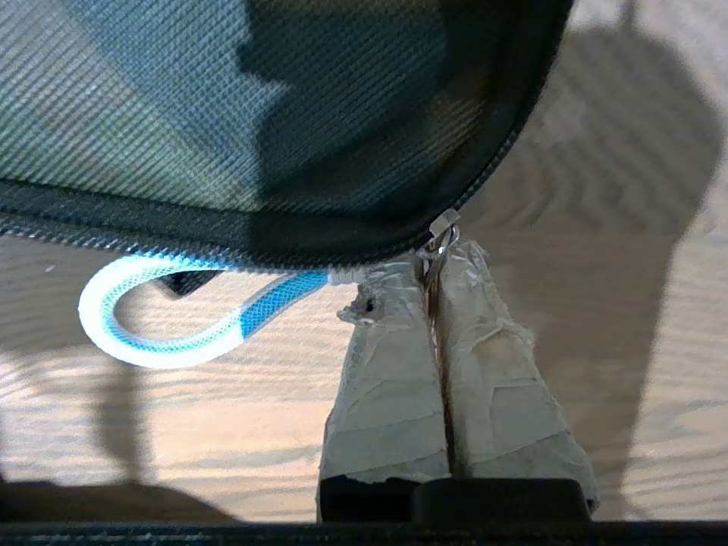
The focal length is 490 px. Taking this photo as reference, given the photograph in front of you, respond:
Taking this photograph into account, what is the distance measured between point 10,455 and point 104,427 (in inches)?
2.64

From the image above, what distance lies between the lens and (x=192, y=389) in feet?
1.039

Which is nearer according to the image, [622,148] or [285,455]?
[622,148]

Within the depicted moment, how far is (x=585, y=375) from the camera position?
1.103 feet

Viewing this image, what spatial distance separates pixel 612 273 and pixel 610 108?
0.333 feet

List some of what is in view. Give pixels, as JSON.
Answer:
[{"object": "zipper pull ring", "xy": [436, 250]}]

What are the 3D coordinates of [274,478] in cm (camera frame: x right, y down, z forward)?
(-6.7, 15.3, 36.2)

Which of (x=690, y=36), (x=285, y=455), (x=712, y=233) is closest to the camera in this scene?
(x=690, y=36)

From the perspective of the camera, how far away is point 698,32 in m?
0.235

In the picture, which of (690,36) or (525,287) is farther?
(525,287)

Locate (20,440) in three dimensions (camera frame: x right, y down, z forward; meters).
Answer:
(-0.225, 0.110, 0.325)

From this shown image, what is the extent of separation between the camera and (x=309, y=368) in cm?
31.5

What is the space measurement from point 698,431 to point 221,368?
0.367m

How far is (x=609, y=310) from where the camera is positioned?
0.311 m

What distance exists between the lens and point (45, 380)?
0.999ft

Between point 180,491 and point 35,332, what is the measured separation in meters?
0.155

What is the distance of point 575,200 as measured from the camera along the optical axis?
0.273 m

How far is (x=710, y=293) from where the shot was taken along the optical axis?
30.9 centimetres
